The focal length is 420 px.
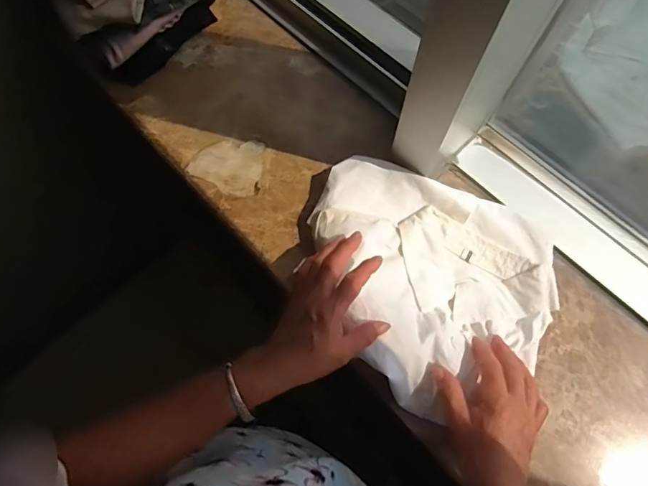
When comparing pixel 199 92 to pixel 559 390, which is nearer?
pixel 559 390

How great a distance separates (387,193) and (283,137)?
0.191m

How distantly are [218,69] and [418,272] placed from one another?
0.444 m

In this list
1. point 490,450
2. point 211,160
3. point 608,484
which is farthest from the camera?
point 211,160

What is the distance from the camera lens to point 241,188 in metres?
0.592

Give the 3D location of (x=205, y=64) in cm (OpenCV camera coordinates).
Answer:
(-19.2, -29.2, 65.6)

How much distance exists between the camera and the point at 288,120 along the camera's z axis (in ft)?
2.084

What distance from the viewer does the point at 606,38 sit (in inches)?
24.25

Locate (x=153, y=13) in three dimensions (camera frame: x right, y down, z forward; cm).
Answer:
(-26.3, -35.4, 61.3)

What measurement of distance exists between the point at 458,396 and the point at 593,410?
0.197 m

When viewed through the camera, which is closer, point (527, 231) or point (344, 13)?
point (527, 231)

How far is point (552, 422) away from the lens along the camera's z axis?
0.503m

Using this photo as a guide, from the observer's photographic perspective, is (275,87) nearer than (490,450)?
No

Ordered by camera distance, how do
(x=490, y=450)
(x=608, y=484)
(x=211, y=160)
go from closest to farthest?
(x=490, y=450) → (x=608, y=484) → (x=211, y=160)

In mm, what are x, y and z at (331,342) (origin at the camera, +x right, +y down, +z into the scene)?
(7, 94, 422)

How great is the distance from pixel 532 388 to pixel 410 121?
30.7 centimetres

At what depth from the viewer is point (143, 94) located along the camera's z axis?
644 mm

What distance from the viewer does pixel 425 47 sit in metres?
0.370

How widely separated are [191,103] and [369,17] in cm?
31.1

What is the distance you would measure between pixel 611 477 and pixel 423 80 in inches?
18.69

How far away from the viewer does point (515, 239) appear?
541 millimetres

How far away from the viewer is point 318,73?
0.646 metres

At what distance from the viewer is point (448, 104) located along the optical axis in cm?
40.3
